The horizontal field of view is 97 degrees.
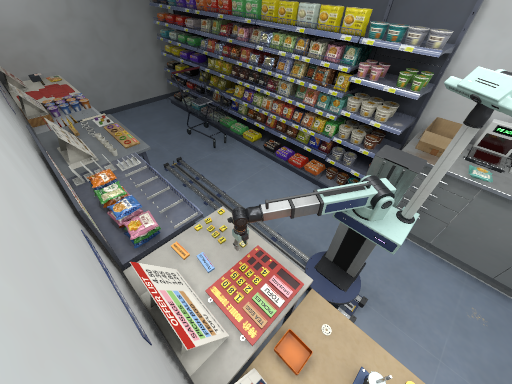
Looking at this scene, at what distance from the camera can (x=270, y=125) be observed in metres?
3.126

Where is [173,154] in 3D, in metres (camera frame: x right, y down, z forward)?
(-1.230, -0.559, 3.398)

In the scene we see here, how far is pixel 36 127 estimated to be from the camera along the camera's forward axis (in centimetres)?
248.1

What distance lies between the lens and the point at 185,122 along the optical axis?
4.147 metres

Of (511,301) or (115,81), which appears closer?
(511,301)

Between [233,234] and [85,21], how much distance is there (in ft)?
14.418

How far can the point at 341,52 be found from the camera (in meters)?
2.137

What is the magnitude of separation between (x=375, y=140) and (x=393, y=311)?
60.36 inches

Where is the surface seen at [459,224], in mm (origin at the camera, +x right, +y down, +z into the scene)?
(1707, 273, 1911)

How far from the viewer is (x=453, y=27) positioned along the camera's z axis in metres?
1.764

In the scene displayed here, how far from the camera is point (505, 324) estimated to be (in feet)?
5.938

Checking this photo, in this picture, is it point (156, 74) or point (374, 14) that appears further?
point (156, 74)

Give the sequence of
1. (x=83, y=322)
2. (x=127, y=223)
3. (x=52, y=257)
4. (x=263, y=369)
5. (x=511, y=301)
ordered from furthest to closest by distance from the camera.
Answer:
(x=511, y=301)
(x=127, y=223)
(x=263, y=369)
(x=52, y=257)
(x=83, y=322)

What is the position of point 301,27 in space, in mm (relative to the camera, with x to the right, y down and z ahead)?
(433, -1566, 2169)

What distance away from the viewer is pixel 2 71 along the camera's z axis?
283.0 cm

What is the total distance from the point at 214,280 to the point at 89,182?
1.118 meters

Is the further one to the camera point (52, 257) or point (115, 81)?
point (115, 81)

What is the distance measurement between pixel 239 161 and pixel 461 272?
8.983 ft

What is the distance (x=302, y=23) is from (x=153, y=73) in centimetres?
346.7

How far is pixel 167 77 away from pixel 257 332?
514.0 centimetres

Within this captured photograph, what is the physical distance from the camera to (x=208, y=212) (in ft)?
8.473

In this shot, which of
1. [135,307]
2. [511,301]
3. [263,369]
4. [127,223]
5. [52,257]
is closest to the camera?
[52,257]

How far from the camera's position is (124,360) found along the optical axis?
288 mm
